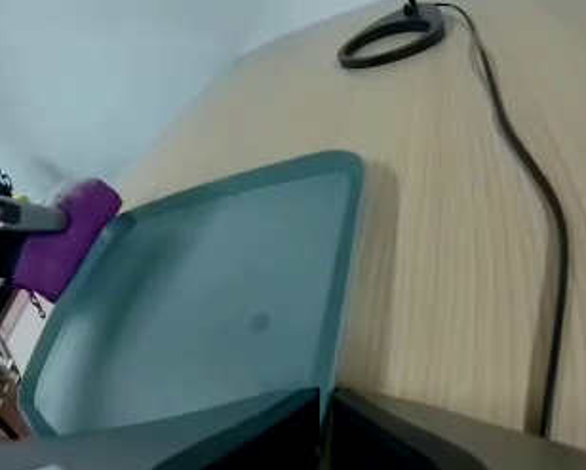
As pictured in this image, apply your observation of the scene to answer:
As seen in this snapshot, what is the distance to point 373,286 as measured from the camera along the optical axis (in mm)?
124

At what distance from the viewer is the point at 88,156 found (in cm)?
147.2

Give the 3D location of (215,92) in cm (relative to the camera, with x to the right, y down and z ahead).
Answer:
(-17.8, -32.1, 61.8)

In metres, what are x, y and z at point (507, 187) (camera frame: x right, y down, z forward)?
(0.105, -0.026, 0.118)

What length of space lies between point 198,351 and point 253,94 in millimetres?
408

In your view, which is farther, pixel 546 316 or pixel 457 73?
pixel 457 73

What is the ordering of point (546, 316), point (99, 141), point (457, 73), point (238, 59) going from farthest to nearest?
point (99, 141) > point (238, 59) > point (457, 73) > point (546, 316)

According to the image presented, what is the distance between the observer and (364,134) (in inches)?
8.33

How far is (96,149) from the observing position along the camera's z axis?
140.5 cm

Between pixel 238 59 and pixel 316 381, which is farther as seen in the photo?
pixel 238 59

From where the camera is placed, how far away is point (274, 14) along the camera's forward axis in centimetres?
70.0

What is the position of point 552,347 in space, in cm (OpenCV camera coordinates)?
(8.6, 3.7, 6.8)

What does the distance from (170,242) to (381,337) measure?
0.638ft

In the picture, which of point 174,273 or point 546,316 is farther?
point 174,273

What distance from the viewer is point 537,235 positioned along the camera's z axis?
0.10m

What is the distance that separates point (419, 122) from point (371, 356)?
0.17m

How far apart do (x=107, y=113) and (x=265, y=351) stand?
4.837 feet

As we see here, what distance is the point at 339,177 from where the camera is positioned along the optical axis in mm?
184

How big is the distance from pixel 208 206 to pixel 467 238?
0.653 feet

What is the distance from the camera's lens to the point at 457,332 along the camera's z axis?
0.09 meters

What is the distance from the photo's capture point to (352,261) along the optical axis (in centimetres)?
13.8

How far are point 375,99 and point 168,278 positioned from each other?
0.751 ft

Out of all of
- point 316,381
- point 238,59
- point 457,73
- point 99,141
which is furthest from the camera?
point 99,141
